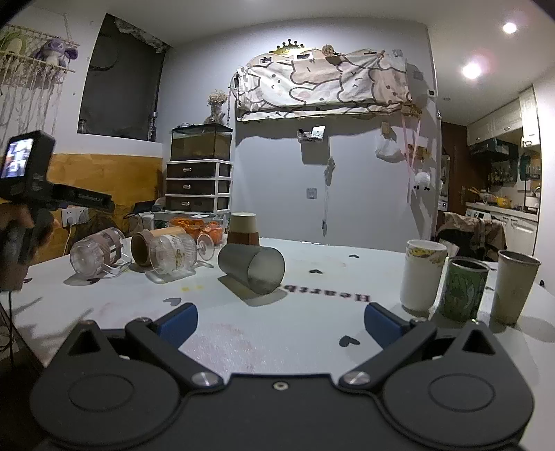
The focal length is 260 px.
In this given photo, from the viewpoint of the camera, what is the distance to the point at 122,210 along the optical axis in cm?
127.5

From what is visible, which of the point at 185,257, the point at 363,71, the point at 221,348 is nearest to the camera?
the point at 221,348

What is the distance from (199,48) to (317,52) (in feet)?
2.738

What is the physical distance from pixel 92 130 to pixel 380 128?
153.8 centimetres

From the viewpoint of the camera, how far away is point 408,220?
1198mm

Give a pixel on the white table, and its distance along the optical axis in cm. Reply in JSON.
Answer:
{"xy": [312, 332], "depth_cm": 29.7}

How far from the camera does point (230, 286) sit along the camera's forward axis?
1.393ft

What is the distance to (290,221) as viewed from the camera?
1387mm

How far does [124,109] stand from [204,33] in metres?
0.748

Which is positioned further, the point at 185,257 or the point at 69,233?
the point at 69,233

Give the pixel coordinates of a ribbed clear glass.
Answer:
(173, 253)

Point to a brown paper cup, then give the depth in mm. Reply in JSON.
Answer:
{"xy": [145, 244], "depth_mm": 485}

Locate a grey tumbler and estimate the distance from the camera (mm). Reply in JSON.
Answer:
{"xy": [255, 269], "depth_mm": 381}

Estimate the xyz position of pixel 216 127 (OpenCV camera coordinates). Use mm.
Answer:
(-345, -586, 1215)

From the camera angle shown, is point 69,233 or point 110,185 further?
point 110,185

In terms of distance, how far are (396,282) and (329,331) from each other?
0.235 meters

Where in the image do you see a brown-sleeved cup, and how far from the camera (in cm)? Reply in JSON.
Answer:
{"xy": [242, 229], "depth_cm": 53.0}

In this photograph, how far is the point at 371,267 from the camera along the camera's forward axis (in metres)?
0.552

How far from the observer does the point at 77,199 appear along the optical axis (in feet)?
0.801

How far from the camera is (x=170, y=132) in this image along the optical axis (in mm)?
1502

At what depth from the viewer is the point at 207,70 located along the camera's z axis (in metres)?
1.351

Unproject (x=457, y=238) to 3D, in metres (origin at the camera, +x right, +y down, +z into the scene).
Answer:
(0.884, -0.011, 1.100)
